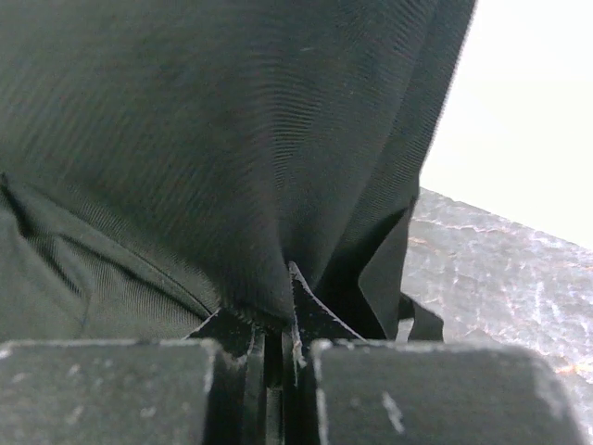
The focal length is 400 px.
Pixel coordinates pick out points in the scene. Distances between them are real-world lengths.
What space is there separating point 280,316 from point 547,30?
0.314 metres

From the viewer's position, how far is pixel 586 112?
0.324 m

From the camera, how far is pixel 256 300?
103 millimetres

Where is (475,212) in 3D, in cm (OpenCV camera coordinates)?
(18.2, -1.0, 41.3)

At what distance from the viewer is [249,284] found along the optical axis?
99 millimetres

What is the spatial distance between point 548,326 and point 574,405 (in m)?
0.063

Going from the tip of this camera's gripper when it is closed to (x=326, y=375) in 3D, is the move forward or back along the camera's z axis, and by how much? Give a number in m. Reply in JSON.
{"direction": "back", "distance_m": 0.116}

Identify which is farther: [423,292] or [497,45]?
[423,292]

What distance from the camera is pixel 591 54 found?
0.955ft

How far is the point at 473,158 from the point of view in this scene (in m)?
0.429

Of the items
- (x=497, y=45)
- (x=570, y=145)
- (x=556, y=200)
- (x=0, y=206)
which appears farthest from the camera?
(x=556, y=200)

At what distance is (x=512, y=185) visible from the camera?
420mm

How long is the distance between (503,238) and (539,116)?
0.119 m

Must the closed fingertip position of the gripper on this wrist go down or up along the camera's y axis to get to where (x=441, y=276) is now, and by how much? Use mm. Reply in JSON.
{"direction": "down", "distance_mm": 33}

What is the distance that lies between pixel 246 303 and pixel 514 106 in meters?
0.342

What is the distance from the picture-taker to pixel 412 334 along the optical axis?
34.2 centimetres

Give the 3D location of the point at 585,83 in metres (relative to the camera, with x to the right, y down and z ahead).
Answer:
(0.217, -0.104, 0.308)

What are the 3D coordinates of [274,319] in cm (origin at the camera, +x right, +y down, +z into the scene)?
(-0.5, 2.2, 9.0)

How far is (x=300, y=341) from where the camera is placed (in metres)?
0.077

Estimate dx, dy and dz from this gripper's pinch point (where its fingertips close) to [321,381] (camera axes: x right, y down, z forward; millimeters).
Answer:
(10, -4, -116)

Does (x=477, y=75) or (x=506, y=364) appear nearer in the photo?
(x=506, y=364)

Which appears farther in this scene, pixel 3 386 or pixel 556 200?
pixel 556 200

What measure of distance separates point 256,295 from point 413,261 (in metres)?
0.309

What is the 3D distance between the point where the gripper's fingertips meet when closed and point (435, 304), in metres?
0.261

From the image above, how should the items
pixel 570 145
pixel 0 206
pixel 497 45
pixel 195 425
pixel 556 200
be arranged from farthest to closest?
pixel 556 200 > pixel 570 145 > pixel 497 45 > pixel 0 206 > pixel 195 425

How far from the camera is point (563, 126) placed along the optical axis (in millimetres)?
341

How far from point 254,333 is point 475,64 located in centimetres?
34.1
